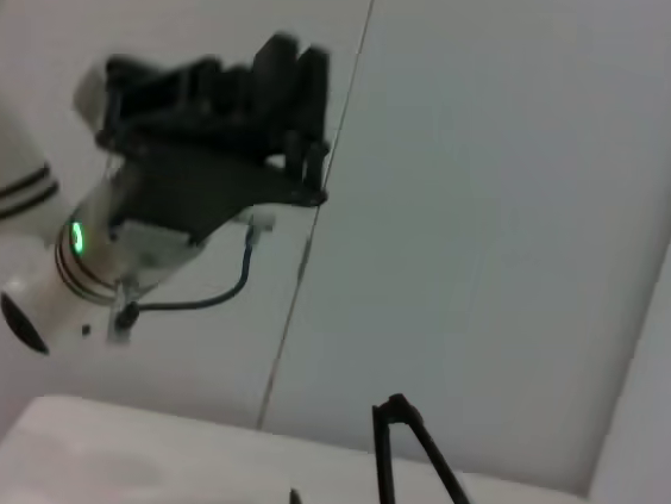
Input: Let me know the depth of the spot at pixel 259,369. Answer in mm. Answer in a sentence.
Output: The camera is 747 millimeters from the spot at pixel 259,369.
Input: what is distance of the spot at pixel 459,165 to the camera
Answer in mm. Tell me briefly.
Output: Maybe 733 millimeters.
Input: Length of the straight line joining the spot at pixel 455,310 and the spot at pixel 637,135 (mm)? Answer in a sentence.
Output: My estimate is 259 millimeters.
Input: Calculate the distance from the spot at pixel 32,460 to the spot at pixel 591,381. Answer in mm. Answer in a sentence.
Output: That's roughly 563 millimeters.
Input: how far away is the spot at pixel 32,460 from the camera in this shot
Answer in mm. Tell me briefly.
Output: Roughly 574 millimeters.
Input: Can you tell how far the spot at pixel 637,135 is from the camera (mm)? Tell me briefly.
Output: 741 millimeters from the camera.
